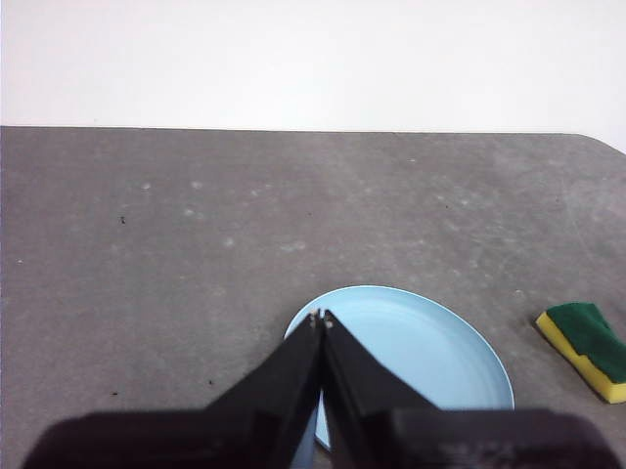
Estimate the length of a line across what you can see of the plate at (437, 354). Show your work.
True span ~ 19.6 cm
Edges: (316, 298), (512, 388)
Apparent span = sqrt((512 - 316)**2 + (388 - 298)**2) = 216 px
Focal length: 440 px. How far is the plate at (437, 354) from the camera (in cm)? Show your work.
Depth = focal length * true span / apparent span = 440 * 19.6 / 216 = 39.9 cm
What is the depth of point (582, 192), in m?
0.824
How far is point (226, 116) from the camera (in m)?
0.798
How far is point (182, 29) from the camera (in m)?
0.694
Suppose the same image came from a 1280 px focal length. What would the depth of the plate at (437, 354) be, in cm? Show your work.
Depth = focal length * true span / apparent span = 1280 * 19.6 / 216 = 116.1 cm
